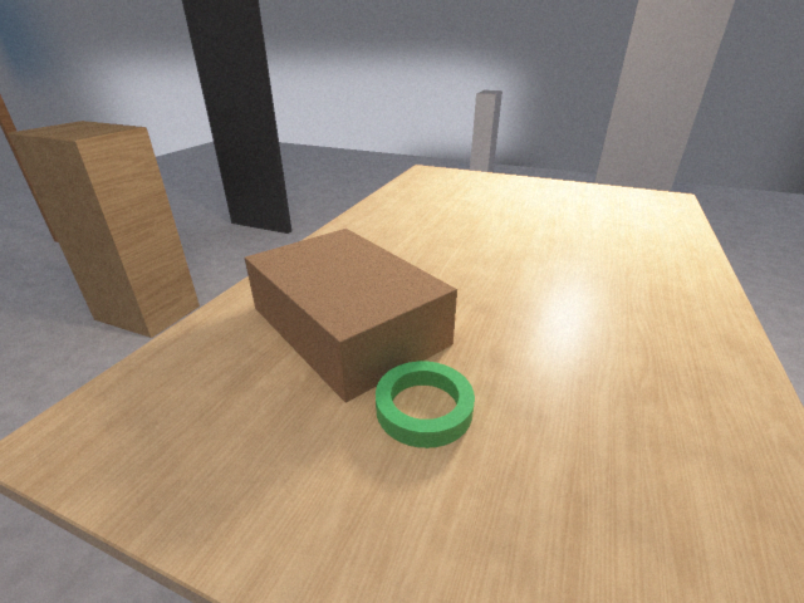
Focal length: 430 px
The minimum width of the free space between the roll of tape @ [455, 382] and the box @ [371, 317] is 0.8 centimeters.
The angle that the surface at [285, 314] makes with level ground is 90 degrees.
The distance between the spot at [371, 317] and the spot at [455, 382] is 12.2 centimeters.
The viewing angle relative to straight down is 58 degrees.
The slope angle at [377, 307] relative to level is 0 degrees.
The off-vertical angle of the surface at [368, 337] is 1 degree.
